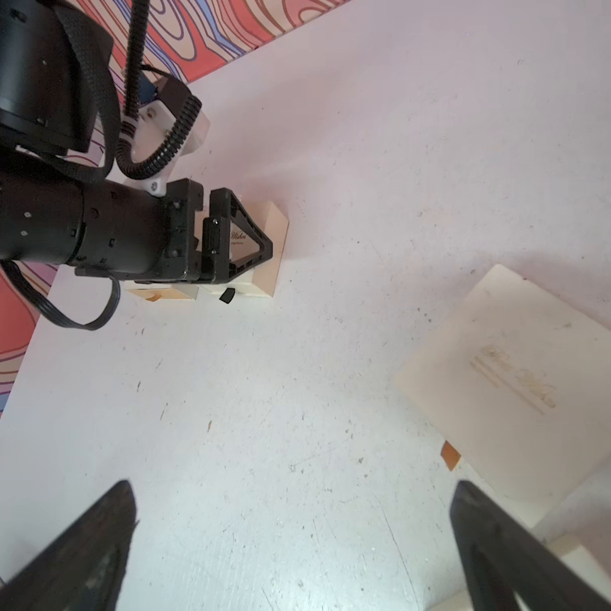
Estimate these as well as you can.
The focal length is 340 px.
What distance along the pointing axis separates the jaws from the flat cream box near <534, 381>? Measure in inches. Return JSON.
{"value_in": 3.1}

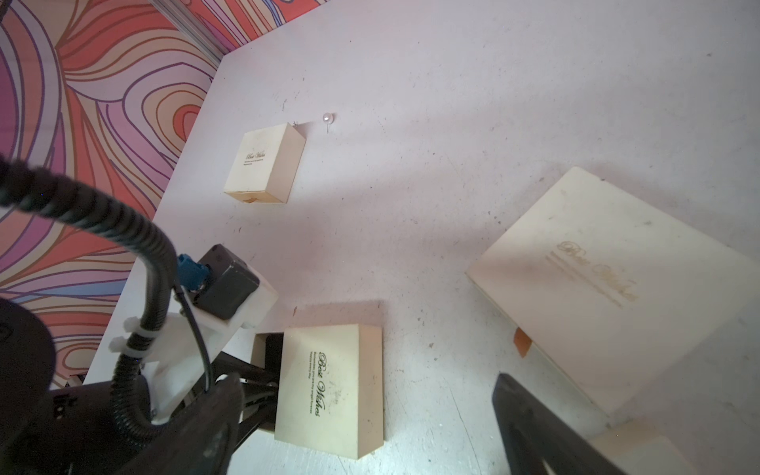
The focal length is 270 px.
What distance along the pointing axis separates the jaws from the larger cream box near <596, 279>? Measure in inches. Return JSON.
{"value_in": 2.3}

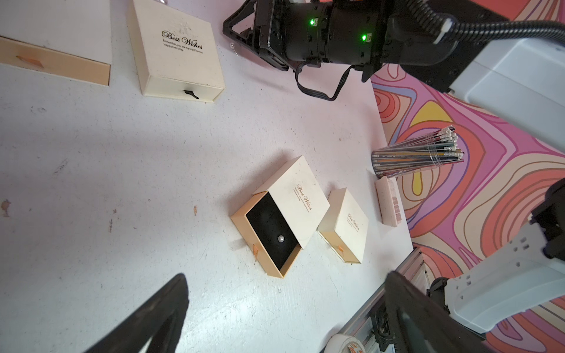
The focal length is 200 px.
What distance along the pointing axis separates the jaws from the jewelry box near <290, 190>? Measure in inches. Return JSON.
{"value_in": 6.7}

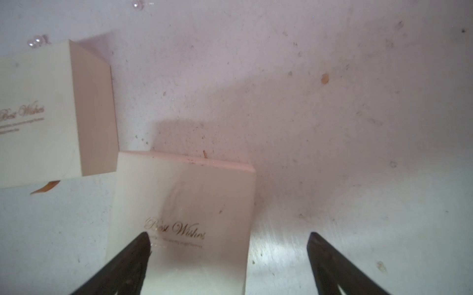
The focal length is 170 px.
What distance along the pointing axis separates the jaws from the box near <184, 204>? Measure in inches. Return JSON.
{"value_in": 0.6}

